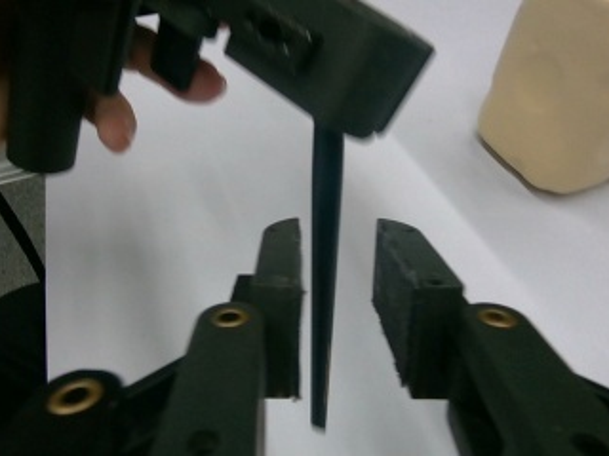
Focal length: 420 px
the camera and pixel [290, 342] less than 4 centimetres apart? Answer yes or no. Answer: No
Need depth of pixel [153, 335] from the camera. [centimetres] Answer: 20.2 centimetres
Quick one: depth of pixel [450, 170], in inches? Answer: 10.7 inches
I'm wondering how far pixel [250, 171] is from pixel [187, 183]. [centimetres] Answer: 4.1 centimetres
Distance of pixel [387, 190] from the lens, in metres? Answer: 0.262 metres
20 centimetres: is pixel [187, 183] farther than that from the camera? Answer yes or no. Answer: Yes
